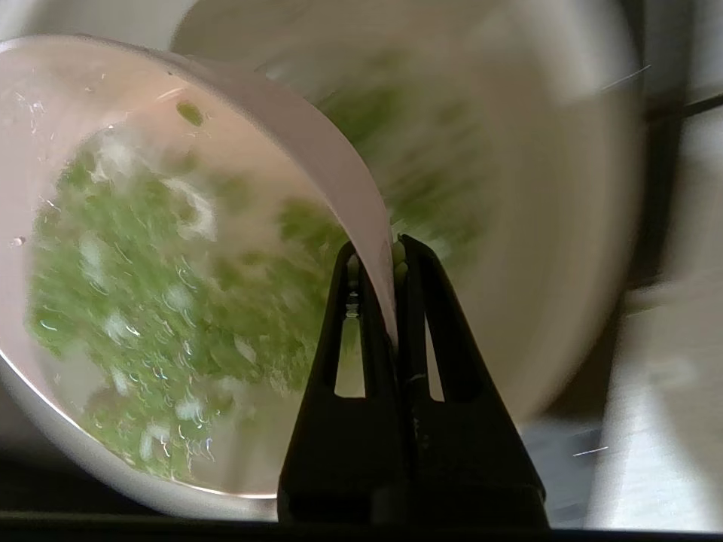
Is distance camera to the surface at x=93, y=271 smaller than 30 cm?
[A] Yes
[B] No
A
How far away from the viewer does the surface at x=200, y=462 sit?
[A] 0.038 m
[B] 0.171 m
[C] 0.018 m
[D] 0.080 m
B
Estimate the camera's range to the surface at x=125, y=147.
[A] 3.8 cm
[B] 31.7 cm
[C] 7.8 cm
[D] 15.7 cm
D
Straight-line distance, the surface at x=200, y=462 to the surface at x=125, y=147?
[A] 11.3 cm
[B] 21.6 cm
A
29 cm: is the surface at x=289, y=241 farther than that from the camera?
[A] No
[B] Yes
A
